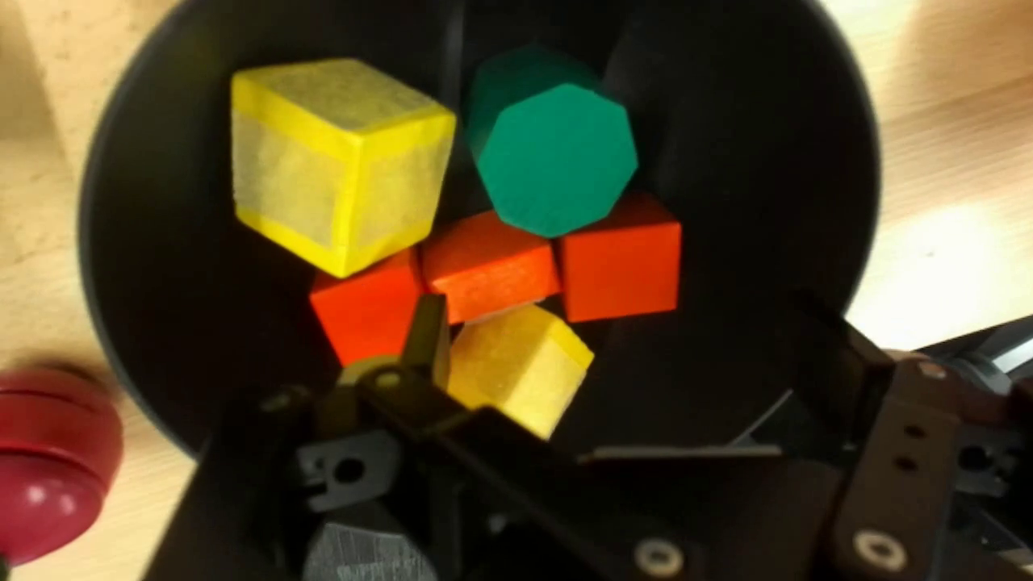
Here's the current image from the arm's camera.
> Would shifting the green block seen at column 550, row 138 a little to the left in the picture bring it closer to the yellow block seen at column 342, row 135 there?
yes
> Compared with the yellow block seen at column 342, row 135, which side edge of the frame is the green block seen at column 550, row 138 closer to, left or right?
right
